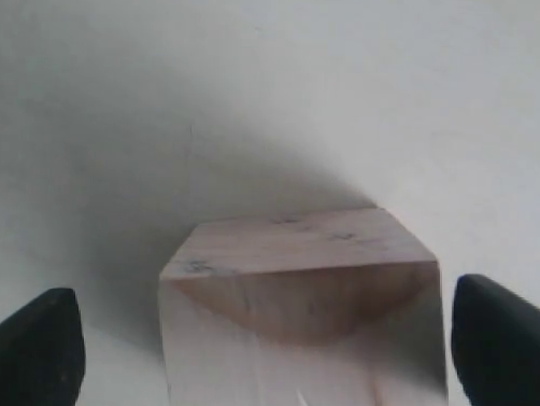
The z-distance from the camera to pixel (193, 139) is 174 mm.
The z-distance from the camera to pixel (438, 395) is 119 mm.
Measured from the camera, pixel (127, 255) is 181 mm away.
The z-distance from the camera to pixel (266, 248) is 136 mm.
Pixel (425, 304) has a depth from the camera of 116 mm.
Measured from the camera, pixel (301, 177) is 176 mm away.
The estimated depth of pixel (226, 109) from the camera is 172 mm.
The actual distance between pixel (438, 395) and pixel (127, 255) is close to 108 mm.
